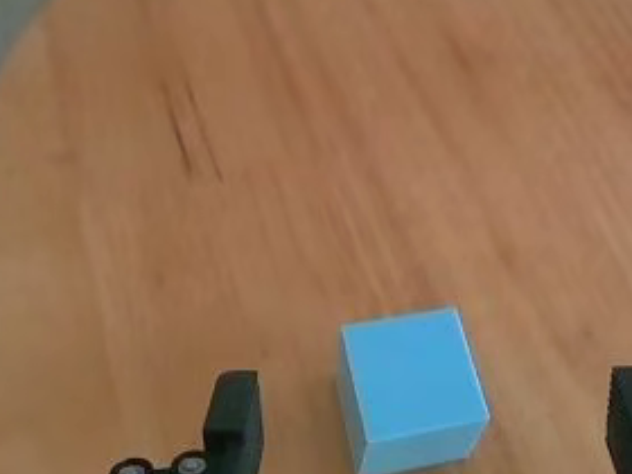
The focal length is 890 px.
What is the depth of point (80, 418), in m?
0.23
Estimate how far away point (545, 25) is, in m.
0.33
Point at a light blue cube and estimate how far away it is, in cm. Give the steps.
Position in the image: (414, 400)
Edge pixels: (397, 317), (426, 466)
Apparent size = √((426 − 397)² + (466 − 317)²) = 152 px
Physical size ≈ 3.8 cm
Depth = focal length × physical size / apparent size = 890 × 3.8 / 152 = 22.2 cm
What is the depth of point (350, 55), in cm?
31.3
